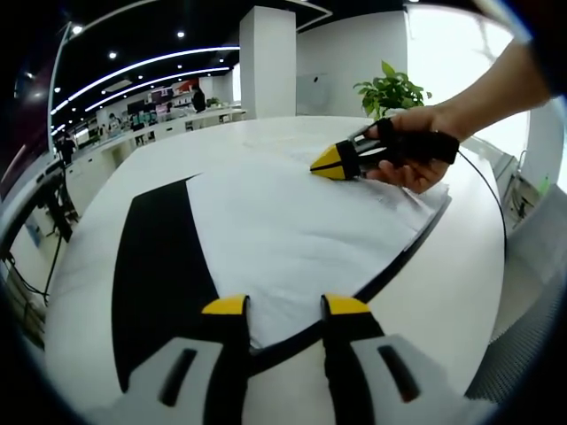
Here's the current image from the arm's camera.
Given the potted plant at pixel x=389, y=88 and the spot at pixel x=266, y=274, return the one closer to the camera. The spot at pixel x=266, y=274
Given the spot at pixel x=329, y=243 and the spot at pixel x=230, y=140, return the one closer to the camera. The spot at pixel x=329, y=243
Given the spot at pixel x=314, y=67 and the spot at pixel x=347, y=230, return the one closer to the camera. The spot at pixel x=347, y=230
Given the spot at pixel x=159, y=297 and the spot at pixel x=306, y=68, return the one closer to the camera. The spot at pixel x=159, y=297
